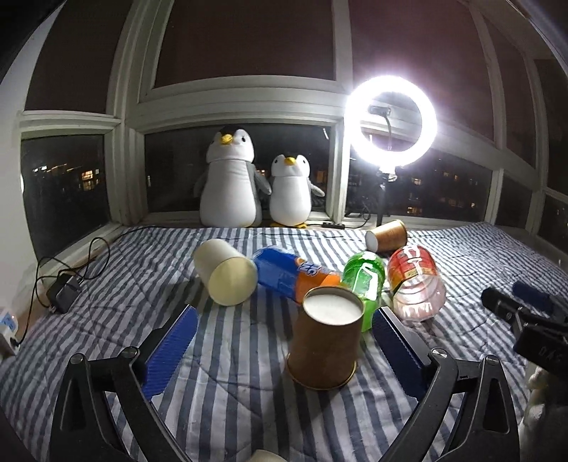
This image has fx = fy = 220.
Q1. Does a band rising from the image's bottom edge touch the brown paper cup at 322,358 before it touches the green bottle at 364,272?
A1. yes

Q2. A guess about which side of the brown paper cup at 322,358 the white cup at 229,275 is on turned out correct. Which side was guessed, left or right?
A2. left

Q3. If pixel rows were numbered from the bottom of the photo upward, which of the green bottle at 364,272 or the brown paper cup at 322,358 would sit on a higher-numbered row?
A3. the green bottle

Q4. When passing the brown paper cup at 322,358 over to the white cup at 229,275, does the object travel rightward in the photo?
A4. no

Q5. Suppose a depth sensor read the brown paper cup at 322,358 as exactly as far away as the white cup at 229,275, and the reading for the white cup at 229,275 was accurate. Was the reading for the brown paper cup at 322,358 too high or too low?
A5. too high

